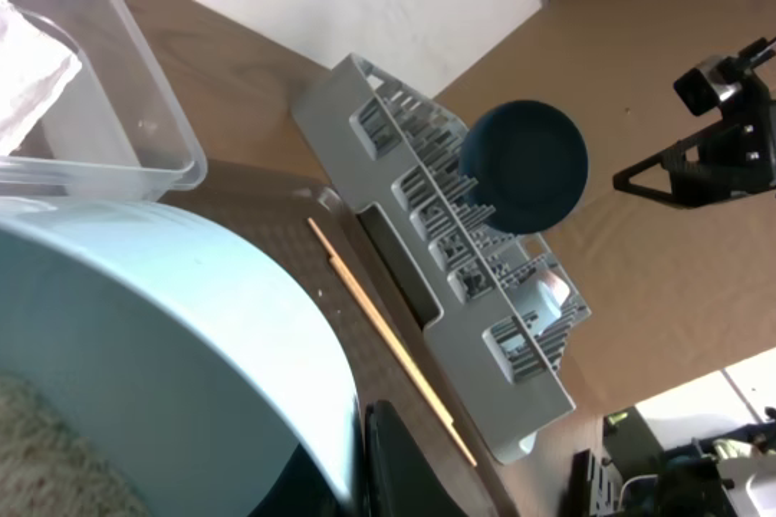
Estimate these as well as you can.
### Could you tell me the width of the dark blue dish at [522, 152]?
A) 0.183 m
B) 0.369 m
A)

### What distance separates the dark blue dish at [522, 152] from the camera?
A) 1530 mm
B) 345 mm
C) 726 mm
C)

